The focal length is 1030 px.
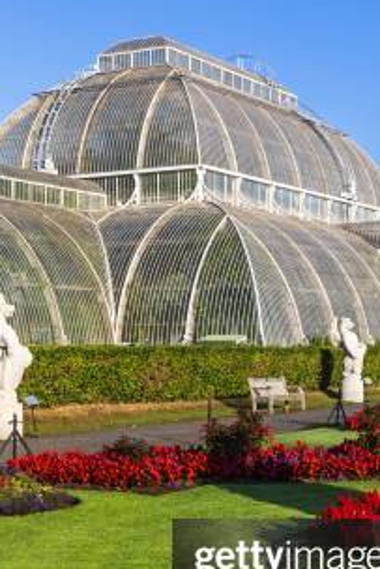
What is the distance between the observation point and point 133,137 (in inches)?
1842

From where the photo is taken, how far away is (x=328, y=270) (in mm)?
42962

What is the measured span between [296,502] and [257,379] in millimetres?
17677

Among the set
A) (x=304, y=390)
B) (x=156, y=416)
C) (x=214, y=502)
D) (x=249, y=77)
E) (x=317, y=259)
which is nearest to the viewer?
(x=214, y=502)

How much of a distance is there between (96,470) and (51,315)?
68.9 ft

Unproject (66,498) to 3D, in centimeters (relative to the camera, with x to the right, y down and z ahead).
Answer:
(-163, 281, 1350)

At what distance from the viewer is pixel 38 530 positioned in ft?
37.8

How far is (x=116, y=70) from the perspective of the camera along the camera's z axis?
53.0 metres

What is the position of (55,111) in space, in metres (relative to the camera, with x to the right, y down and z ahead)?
(-6.37, -8.18, 50.72)

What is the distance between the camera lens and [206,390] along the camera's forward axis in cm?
3081

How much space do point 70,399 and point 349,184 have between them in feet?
109

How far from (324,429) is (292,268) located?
17.9 m

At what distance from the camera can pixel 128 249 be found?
3981 cm

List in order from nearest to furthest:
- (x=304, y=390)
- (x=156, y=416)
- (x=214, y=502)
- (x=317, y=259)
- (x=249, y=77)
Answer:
1. (x=214, y=502)
2. (x=156, y=416)
3. (x=304, y=390)
4. (x=317, y=259)
5. (x=249, y=77)

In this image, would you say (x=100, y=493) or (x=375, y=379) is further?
(x=375, y=379)

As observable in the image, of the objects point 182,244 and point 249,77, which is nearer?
point 182,244

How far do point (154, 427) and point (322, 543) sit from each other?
2237 cm

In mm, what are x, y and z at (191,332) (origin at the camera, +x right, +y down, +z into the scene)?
(68, 1700, 36837)

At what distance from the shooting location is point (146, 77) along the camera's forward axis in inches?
1955

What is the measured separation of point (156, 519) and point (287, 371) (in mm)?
22146

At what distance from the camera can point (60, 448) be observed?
805 inches

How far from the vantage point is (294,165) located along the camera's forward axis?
52512 millimetres

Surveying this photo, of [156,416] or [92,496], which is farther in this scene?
[156,416]
